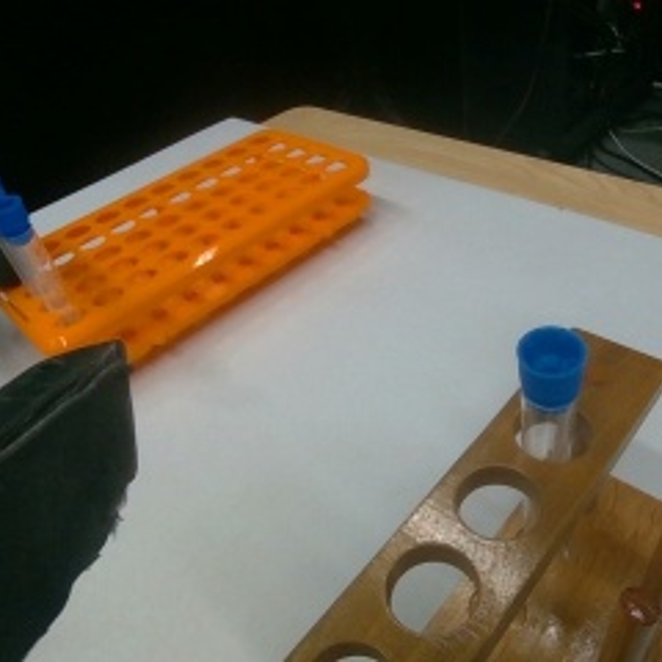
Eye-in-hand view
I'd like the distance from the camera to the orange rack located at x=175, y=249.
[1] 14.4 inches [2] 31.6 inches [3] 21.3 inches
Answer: 1
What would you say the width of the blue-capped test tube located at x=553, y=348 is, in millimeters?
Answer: 13 millimeters.
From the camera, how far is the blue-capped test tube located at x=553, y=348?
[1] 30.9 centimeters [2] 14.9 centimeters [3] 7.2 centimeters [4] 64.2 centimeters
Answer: 2
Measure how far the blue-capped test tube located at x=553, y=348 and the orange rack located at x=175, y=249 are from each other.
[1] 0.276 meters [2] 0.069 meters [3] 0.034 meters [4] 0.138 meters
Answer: 1
